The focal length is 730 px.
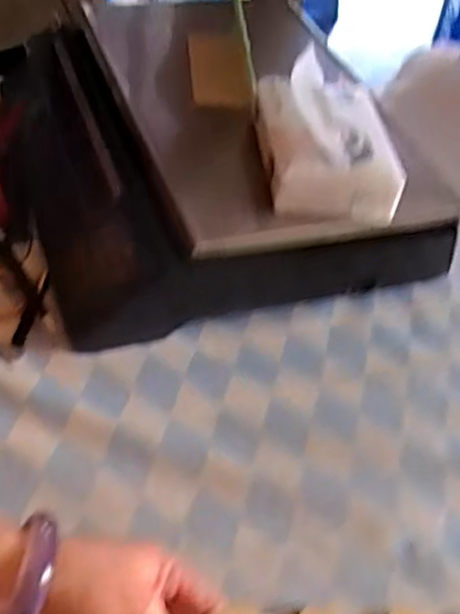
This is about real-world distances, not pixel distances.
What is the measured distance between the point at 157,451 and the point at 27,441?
0.089 m

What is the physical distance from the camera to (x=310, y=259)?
1.823ft

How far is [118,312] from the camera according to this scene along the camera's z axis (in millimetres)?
533

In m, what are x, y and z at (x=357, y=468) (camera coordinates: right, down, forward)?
(0.086, 0.110, 0.537)

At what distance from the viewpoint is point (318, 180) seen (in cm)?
51.4

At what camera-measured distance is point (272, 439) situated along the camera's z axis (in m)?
0.531

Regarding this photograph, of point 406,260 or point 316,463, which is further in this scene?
point 406,260

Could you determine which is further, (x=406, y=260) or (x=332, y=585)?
(x=406, y=260)

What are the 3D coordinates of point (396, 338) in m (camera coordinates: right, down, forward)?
(0.133, 0.023, 0.623)

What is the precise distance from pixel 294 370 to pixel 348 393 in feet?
0.142

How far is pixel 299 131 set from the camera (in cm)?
53.4

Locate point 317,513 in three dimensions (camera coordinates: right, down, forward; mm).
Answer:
(55, 133, 506)

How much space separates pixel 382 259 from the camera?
1.928ft

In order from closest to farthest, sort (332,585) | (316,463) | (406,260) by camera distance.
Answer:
(332,585) → (316,463) → (406,260)

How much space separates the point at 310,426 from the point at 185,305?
0.125 meters

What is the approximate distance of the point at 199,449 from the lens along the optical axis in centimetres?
51.4

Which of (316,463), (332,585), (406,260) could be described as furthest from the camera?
(406,260)

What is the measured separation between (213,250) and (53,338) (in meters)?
0.144

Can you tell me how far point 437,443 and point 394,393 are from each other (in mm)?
46

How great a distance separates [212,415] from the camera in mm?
534

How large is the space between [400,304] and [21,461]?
34.1cm

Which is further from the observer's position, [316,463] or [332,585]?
[316,463]

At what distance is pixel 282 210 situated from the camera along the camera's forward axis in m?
0.526
